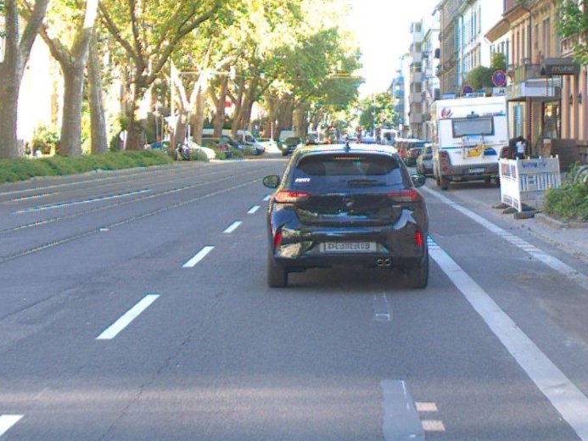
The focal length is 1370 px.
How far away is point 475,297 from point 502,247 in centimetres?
653

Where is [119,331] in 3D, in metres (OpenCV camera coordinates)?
(-1.41, 0.85, 11.30)

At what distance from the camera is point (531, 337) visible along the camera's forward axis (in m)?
10.9

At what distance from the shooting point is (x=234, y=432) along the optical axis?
741 centimetres

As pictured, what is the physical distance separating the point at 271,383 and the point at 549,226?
53.6 feet

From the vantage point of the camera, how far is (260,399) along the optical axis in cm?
839

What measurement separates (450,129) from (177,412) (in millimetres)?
36225

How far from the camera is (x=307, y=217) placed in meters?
13.7

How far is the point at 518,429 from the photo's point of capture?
24.3 ft

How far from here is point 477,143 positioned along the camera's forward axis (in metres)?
43.4

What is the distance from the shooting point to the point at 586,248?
63.8 ft

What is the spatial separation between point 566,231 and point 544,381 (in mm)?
14512

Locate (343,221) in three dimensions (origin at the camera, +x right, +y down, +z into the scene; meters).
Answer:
(0.49, 0.01, 13.55)

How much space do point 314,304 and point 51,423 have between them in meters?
5.63

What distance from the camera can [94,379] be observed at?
29.7 feet

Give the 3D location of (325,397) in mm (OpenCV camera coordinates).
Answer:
(193, 1019, 8372)

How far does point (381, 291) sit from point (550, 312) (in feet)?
7.28

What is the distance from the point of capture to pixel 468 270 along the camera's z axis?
16.3 meters
